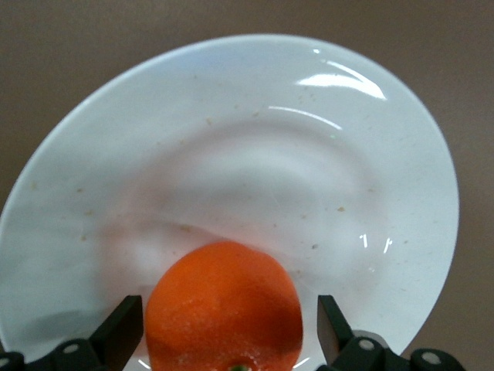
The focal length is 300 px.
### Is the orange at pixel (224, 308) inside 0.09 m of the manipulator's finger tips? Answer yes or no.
Yes

